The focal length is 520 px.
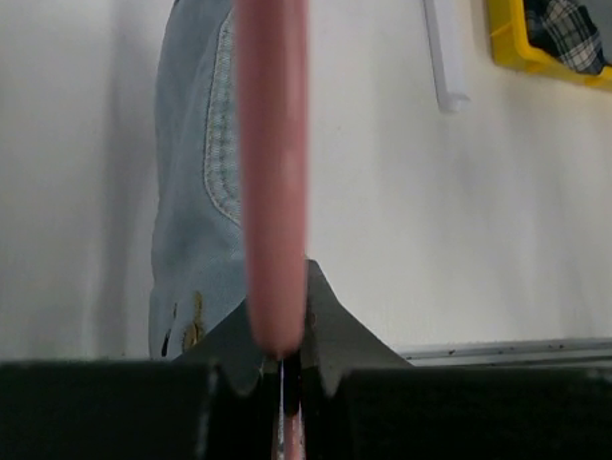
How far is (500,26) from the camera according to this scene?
2.228ft

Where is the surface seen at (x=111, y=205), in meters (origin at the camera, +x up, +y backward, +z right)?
(0.022, -0.455, -0.173)

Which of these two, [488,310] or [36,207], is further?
[488,310]

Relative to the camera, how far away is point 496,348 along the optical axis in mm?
629

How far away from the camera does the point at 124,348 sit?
0.44 m

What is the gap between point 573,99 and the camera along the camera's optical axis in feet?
2.49

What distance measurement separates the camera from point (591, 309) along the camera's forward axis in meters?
0.71

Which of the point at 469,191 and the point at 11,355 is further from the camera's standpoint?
the point at 469,191

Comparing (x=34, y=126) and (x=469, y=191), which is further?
(x=469, y=191)

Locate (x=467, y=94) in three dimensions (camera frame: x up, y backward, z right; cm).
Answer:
(16.8, -63.4, 19.8)

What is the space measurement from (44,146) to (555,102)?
2.189 ft

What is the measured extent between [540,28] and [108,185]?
54.6 centimetres

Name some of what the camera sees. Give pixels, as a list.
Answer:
- pink bar [273, 112]
- skirt [202, 153]

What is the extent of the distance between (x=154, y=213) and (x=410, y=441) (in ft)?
1.52

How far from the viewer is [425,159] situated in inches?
24.37

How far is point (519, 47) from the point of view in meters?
0.64

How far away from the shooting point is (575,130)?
0.75 metres

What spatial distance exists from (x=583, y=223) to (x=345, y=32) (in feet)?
1.41
